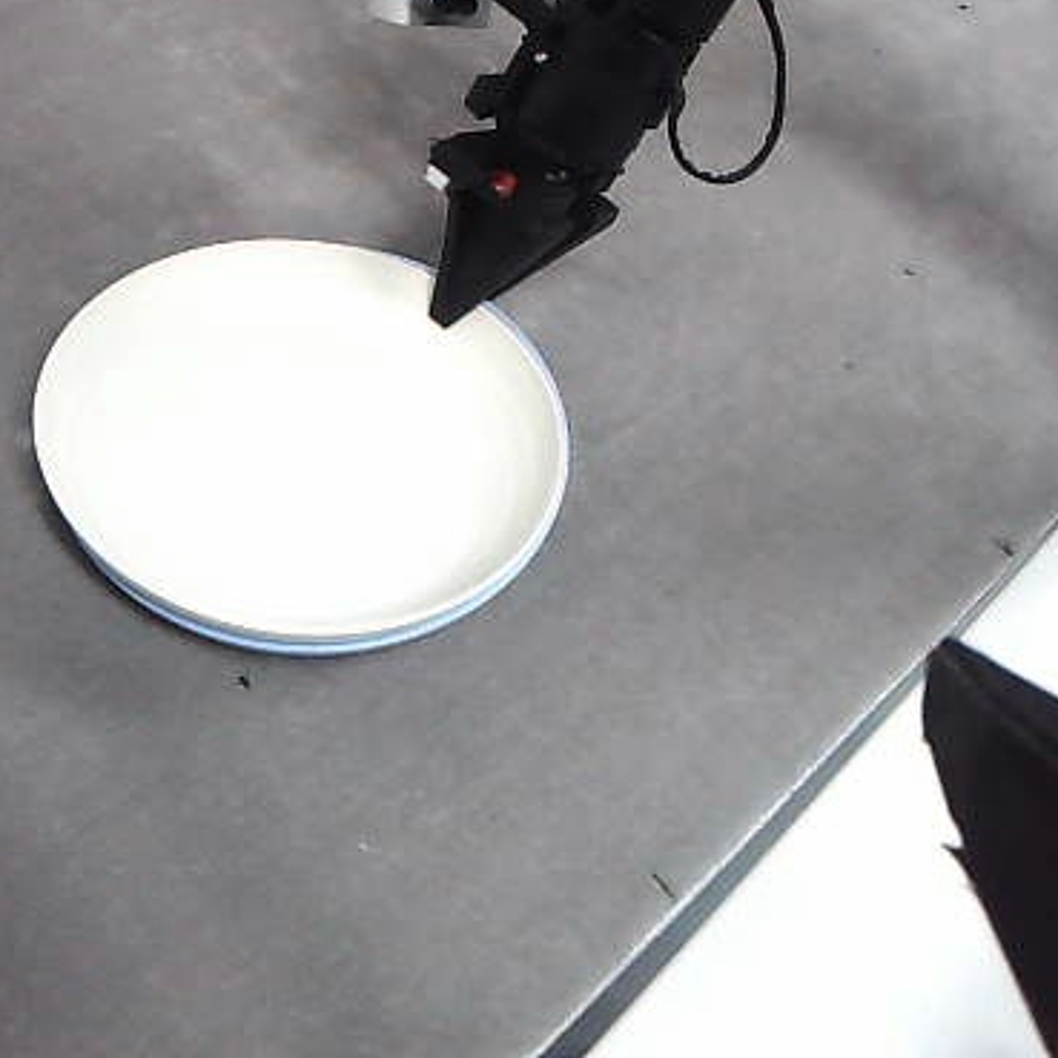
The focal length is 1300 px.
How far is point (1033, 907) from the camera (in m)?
0.10
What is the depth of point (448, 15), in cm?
55.4
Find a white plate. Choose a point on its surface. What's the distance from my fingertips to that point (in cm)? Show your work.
Where the fingertips would meet: at (458, 683), depth ≈ 12.3 cm
White plate: at (299, 434), depth ≈ 52.7 cm
Ahead = object depth - fingertip depth = 52.7 - 12.3 = 40.4 cm
Right of the fingertips ≈ -6.1 cm
Down from the fingertips ≈ -0.4 cm
Straight-line distance = sqrt(ahead^2 + right^2 + down^2) = sqrt(40.4^2 + (-6.1)^2 + (-0.4)^2) = 40.9 cm
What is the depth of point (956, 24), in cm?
80.8
